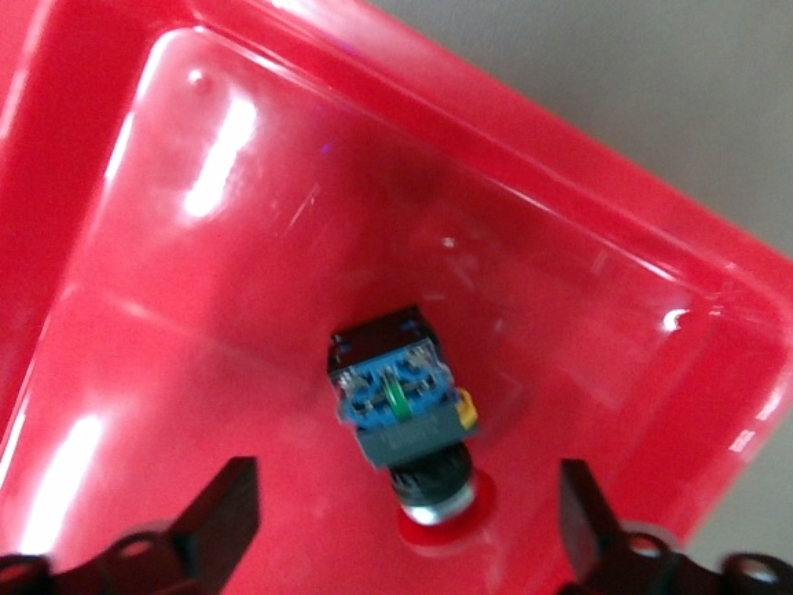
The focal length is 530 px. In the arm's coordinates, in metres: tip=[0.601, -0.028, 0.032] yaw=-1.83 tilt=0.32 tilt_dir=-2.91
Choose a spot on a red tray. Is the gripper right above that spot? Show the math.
Red tray: pixel (124, 293)
Going straight down, the gripper lands at: (409, 463)
Offset right in the picture ≈ -0.083 m
Offset up in the picture ≈ 0.053 m
Picture right, in the arm's axes = (cos(yaw), sin(yaw)) = (cos(-1.83), sin(-1.83)) = (-0.256, -0.967)
Picture up, in the arm's axes = (-sin(yaw), cos(yaw)) = (0.967, -0.256)
Move = offset right × picture right + offset up × picture up = -0.083 × (-0.256, -0.967) + 0.053 × (0.967, -0.256) = (0.072, 0.067) m
New position = tip + move = (0.601, -0.028) + (0.072, 0.067) = (0.673, 0.039) m
Length of the move = √(0.072² + 0.067²) = 0.098 m
Lined up (within 0.02 m)? 0.098 ≥ 0.02, so no
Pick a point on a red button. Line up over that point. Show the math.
Red button: pixel (404, 411)
Going straight down, the gripper lands at: (409, 463)
Offset right in the picture ≈ 0.000 m
Offset up in the picture ≈ 0.021 m
Picture right, in the arm's axes = (cos(yaw), sin(yaw)) = (cos(-1.83), sin(-1.83)) = (-0.256, -0.967)
Picture up, in the arm's axes = (-sin(yaw), cos(yaw)) = (0.967, -0.256)
Move = offset right × picture right + offset up × picture up = 0.000 × (-0.256, -0.967) + 0.021 × (0.967, -0.256) = (0.020, -0.005) m
New position = tip + move = (0.601, -0.028) + (0.020, -0.005) = (0.621, -0.033) m
Length of the move = √(0.020² + (-0.005)²) = 0.021 m
Lined up before moving (within 0.02 m)? 0.021 ≥ 0.02, so no
